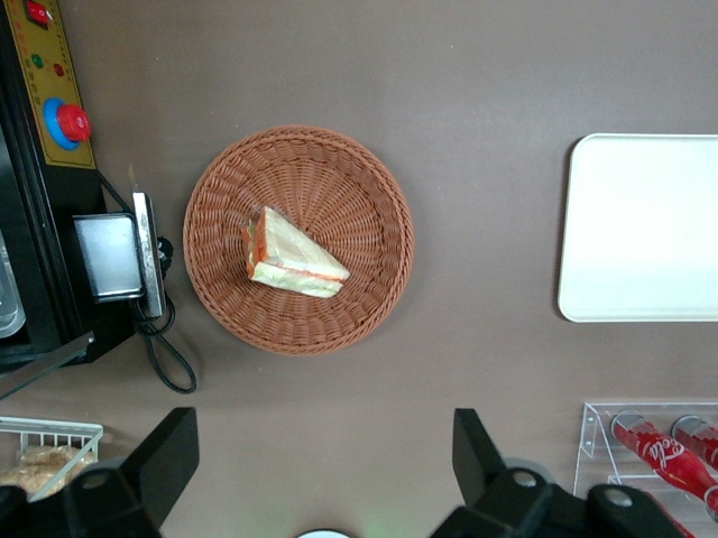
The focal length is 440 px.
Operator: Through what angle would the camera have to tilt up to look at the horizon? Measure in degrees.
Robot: 80
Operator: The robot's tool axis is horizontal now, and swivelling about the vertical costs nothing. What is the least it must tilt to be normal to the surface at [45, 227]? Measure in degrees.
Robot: 36
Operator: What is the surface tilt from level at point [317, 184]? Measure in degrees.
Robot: 3
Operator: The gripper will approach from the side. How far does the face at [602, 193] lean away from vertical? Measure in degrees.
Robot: 90
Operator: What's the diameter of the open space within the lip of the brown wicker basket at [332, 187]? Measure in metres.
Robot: 0.27
